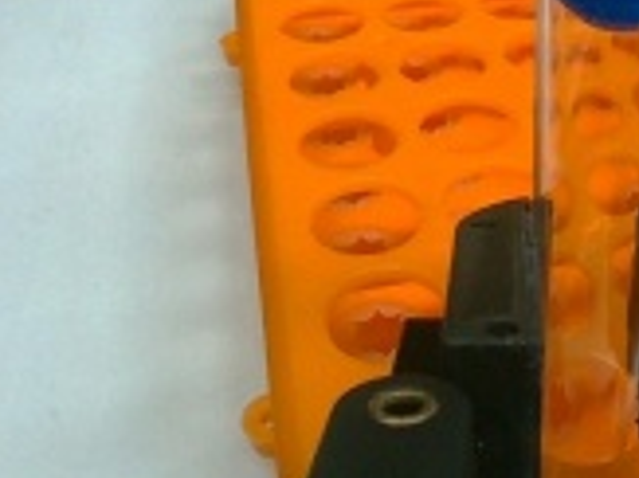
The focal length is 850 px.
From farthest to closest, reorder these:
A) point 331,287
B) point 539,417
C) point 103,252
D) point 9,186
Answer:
1. point 9,186
2. point 103,252
3. point 331,287
4. point 539,417

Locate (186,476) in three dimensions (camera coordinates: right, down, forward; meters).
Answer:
(-0.024, 0.046, 0.171)

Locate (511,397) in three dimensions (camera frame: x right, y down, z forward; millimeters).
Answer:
(17, 14, 75)

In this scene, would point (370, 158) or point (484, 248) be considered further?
point (370, 158)

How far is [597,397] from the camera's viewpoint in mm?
85

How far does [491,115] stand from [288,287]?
58mm

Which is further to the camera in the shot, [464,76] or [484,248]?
[464,76]

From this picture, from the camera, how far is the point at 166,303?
0.206 meters

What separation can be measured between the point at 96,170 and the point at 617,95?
198 mm

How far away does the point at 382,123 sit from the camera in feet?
0.542

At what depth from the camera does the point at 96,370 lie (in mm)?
195

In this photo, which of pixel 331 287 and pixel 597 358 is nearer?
pixel 597 358

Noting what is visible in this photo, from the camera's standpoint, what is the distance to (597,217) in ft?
0.241

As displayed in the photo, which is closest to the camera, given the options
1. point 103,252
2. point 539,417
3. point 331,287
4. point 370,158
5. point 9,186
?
point 539,417

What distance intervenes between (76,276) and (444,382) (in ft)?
0.514

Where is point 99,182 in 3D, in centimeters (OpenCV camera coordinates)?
(-5.6, -1.5, 24.3)

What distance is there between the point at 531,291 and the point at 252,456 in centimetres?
10.5

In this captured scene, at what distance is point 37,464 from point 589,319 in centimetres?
13.2

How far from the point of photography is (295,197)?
0.152 metres

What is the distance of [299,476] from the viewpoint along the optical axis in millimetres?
98

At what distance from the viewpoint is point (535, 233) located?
0.081 m

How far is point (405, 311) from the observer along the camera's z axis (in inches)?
5.15
